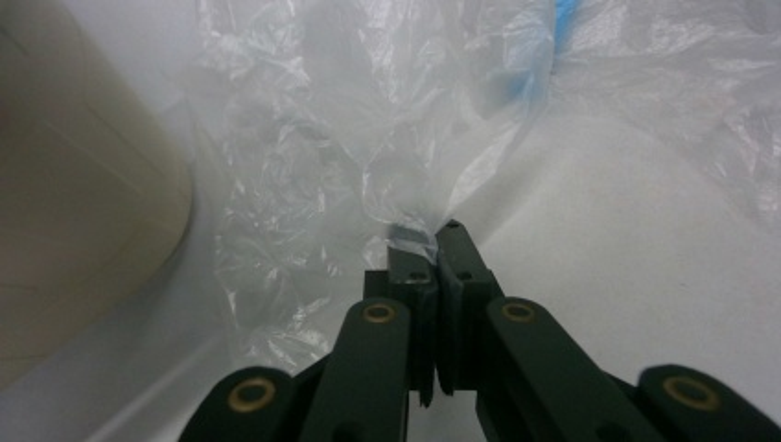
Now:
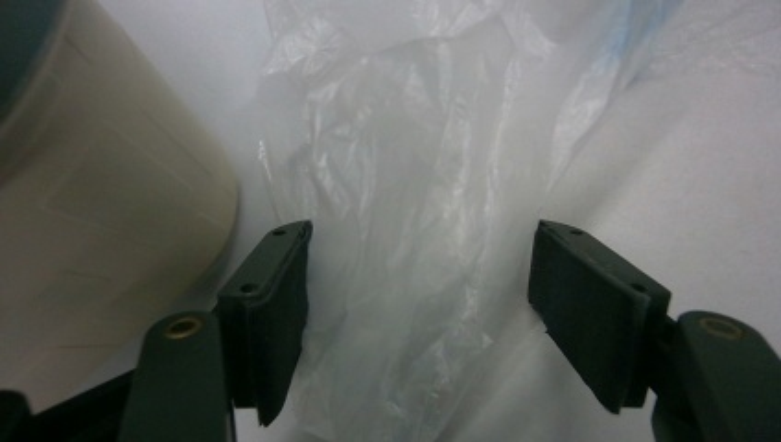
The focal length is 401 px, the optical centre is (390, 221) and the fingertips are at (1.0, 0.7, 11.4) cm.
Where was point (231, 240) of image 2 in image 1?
[182, 243]
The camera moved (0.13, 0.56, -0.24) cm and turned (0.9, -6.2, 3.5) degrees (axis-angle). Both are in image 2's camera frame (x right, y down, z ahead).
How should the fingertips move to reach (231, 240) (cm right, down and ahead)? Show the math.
In image 1: (182, 243)
Lens distortion: small
With the camera's turn undone = (182, 243) rotated by (-0.9, 6.2, -3.5) degrees = (236, 259)
Parallax in y = 259 - 240 = 19 px
Pixels from centre = 259 - 221 = 38 px
Depth = (focal length × move down - pixels from centre × move ahead) / parallax = (401 × 0.56 - 38 × (-0.24)) / 19 = (224.56 - (-9.12)) / 19 = 233.68 / 19 = 12.3 cm
Right of the camera = (x - centre x) × depth / focal length = (231 - 390) × 12.3 / 401 = -4.9 cm
Down from the camera = (y - centre y) × depth / focal length = (240 - 221) × 12.3 / 401 = 0.6 cm
From the fingertips = (right, down, depth) - fingertips = (-4.9, 0.6, 12.3) - (1.0, 0.7, 11.4) = (-5.9, -0.1, 0.9) cm
Would the fingertips close on that exact spot? no
